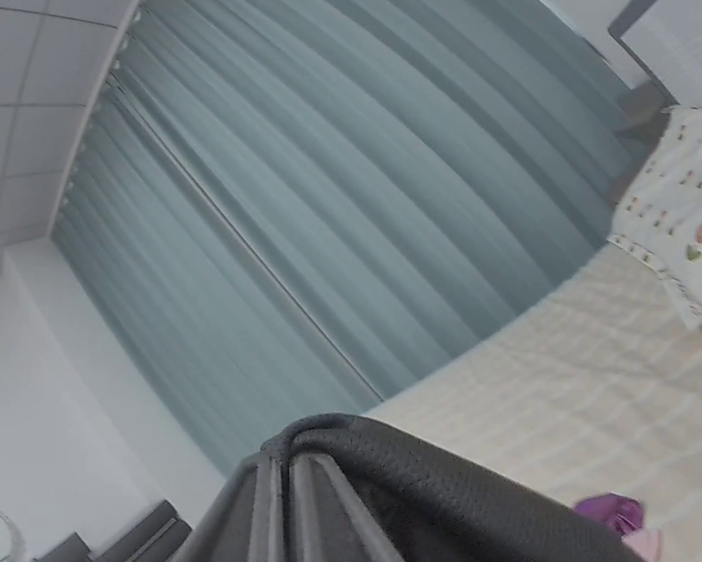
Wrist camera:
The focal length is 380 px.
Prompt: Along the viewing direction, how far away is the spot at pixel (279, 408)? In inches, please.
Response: 88.5in

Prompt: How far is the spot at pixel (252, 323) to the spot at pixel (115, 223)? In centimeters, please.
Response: 126.2cm

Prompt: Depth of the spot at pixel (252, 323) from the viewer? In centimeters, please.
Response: 212.0cm

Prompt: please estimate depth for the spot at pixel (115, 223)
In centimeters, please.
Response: 231.3cm

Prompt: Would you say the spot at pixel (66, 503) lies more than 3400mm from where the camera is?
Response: no

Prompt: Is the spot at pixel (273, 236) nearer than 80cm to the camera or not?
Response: no

